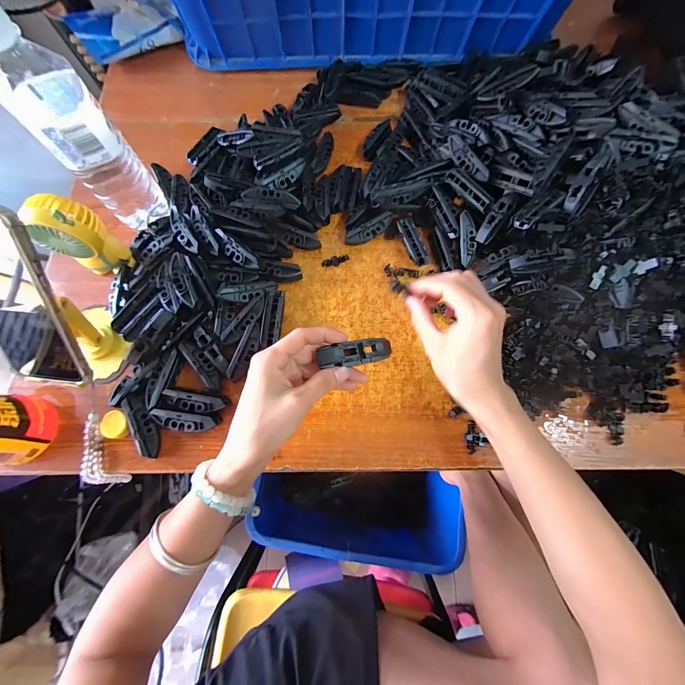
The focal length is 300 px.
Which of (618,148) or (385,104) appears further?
(385,104)

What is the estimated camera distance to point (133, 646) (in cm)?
23.7

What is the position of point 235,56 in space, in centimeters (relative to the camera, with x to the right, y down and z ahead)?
(-17.3, -46.0, 48.6)

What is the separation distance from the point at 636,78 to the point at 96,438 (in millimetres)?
739

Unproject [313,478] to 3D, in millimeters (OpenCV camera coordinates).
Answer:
(-73, 342, 763)

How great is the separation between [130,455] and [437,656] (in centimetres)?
38.7

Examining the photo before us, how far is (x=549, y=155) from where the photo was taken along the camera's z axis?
35.4 centimetres

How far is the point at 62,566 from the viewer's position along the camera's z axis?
1.757ft

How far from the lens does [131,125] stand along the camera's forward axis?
0.457m

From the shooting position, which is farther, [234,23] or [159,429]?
[234,23]

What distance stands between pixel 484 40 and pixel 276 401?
0.626m

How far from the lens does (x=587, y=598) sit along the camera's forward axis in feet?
0.729

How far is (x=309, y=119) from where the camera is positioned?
445mm

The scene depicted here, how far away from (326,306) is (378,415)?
0.147 m

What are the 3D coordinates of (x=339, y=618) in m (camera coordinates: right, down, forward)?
(-0.003, 0.330, 0.362)

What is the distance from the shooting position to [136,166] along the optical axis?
34.5cm

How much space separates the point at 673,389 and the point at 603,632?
279 millimetres

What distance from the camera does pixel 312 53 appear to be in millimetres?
491

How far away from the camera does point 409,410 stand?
344mm

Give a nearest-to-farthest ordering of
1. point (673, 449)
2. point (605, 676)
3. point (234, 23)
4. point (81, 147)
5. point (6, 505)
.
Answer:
point (605, 676) → point (81, 147) → point (673, 449) → point (234, 23) → point (6, 505)

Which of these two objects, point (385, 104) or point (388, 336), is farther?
point (385, 104)

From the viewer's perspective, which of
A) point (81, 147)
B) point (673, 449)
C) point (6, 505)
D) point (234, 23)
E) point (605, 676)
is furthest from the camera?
point (6, 505)

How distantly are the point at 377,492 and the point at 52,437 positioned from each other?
0.675 metres
